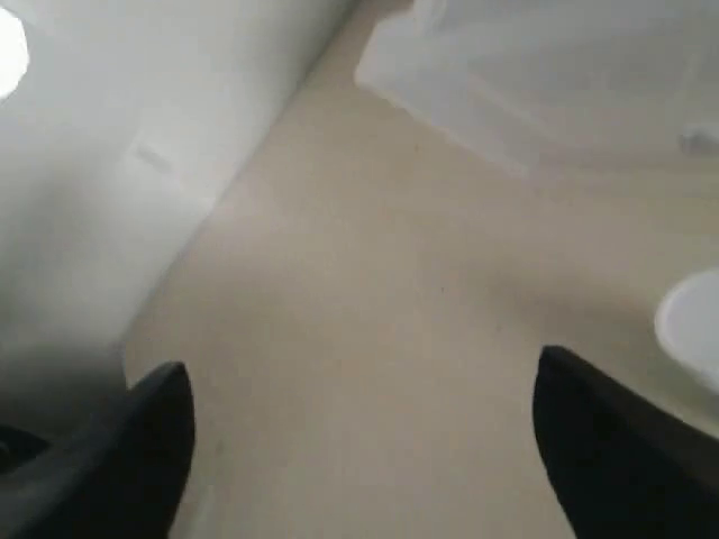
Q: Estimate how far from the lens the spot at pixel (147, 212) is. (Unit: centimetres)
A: 83.5cm
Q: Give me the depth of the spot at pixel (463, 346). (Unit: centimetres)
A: 33.0cm
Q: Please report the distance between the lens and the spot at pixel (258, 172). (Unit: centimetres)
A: 86.4cm
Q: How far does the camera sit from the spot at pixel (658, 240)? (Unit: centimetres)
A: 28.1cm
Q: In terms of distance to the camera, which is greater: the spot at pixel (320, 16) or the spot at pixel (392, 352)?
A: the spot at pixel (320, 16)
